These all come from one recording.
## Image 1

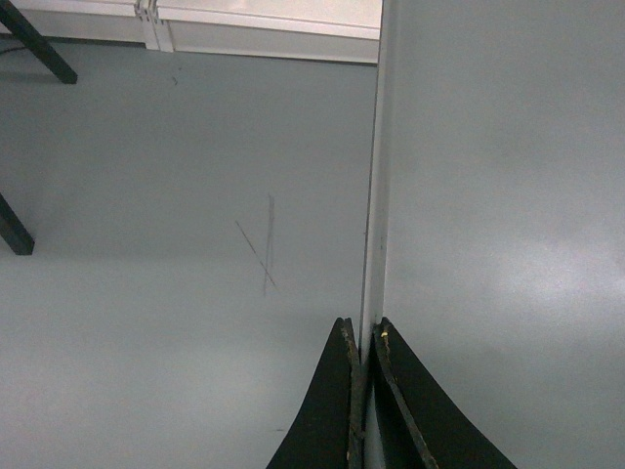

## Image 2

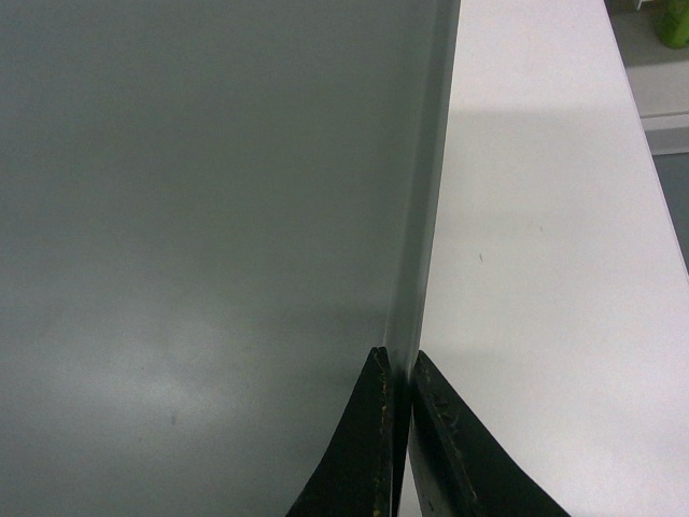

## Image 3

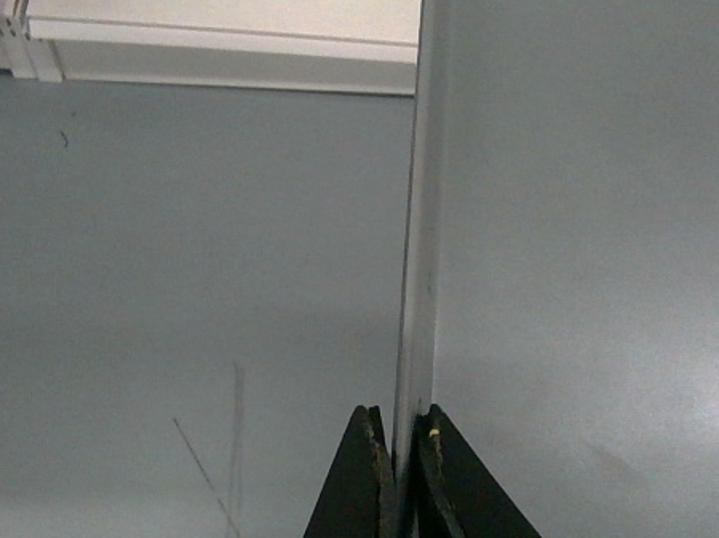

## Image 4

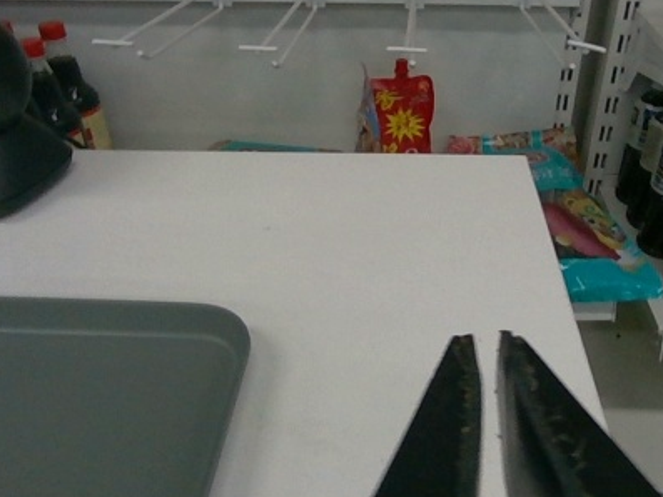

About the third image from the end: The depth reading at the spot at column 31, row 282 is 133 mm.
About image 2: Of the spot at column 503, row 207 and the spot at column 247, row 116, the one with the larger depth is the spot at column 503, row 207.
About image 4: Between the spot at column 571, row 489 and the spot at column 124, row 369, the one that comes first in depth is the spot at column 571, row 489.
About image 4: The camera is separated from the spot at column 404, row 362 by 360 mm.
